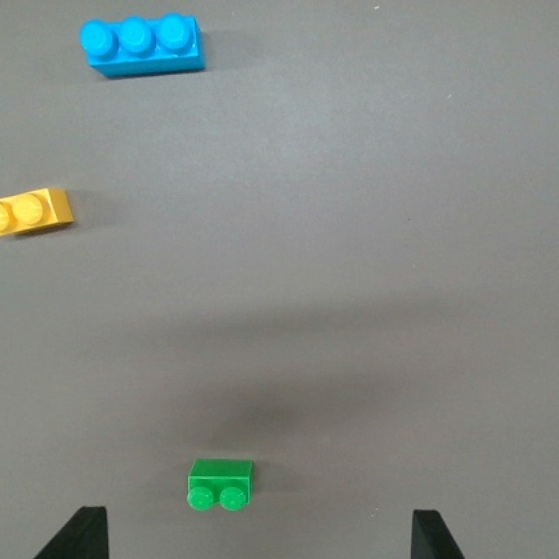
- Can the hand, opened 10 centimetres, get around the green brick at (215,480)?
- yep
